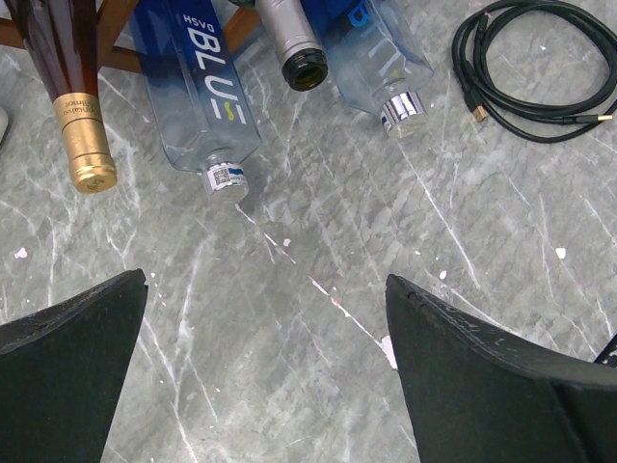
If someone looks at a mirrored copy of this photo, which side, right or left, should they search for the gold cap at pixel column 76, row 106?

right

In a horizontally mirrored copy of this shot, the gold cap at pixel column 76, row 106 sits on which side of the blue bottle at pixel column 209, row 137, right or left?

right

To drag the blue bottle at pixel column 209, row 137 away from the dark wine bottle at pixel column 56, row 23, should I pull it rightward in the picture?

yes

If one arm comes in from the left edge of the photo and another from the right, which arm is farther from the dark wine bottle at pixel column 56, row 23, left or right?

right

